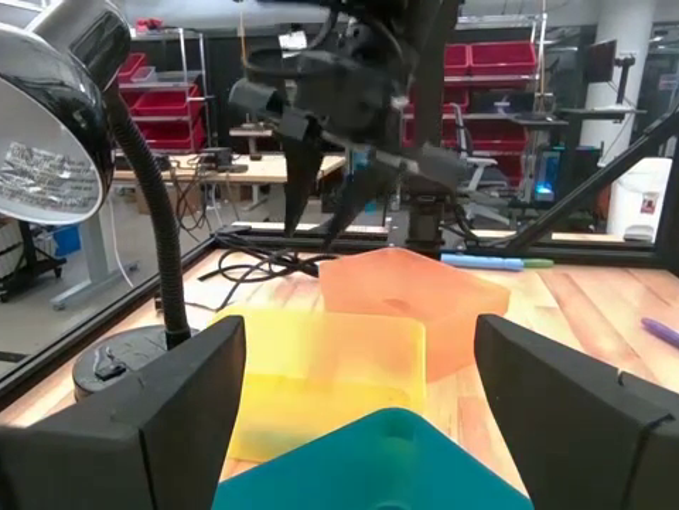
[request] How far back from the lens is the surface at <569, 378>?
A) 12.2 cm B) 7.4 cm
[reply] B)
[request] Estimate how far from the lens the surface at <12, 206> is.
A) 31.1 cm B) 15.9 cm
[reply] A)
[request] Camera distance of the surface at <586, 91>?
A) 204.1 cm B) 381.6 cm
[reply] B)
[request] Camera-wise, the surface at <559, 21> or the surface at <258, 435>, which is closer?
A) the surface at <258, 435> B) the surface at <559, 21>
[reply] A)
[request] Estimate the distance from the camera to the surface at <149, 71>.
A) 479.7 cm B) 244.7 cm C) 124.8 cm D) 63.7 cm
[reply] A)
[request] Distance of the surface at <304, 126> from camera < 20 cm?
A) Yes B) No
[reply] B)
